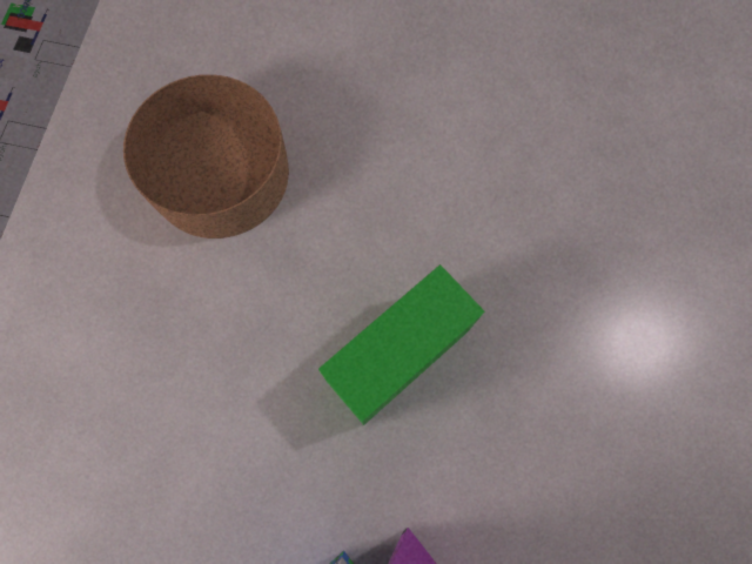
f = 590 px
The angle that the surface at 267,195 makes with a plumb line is 1°.
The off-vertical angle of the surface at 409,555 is 15°.
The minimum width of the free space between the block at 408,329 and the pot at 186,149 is 116 mm.
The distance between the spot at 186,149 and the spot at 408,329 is 221 mm.
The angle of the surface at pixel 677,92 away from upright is 90°.
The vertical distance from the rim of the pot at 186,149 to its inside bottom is 39 mm.
